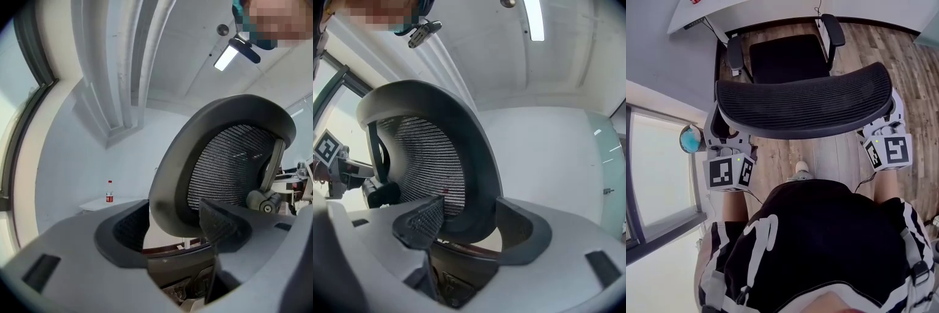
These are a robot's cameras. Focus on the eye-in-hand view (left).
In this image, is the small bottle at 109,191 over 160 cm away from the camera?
no
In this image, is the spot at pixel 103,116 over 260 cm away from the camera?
no
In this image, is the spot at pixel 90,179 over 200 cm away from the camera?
no
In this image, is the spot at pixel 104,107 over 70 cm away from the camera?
yes
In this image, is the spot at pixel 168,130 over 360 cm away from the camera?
no
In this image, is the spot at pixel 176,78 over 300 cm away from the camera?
no
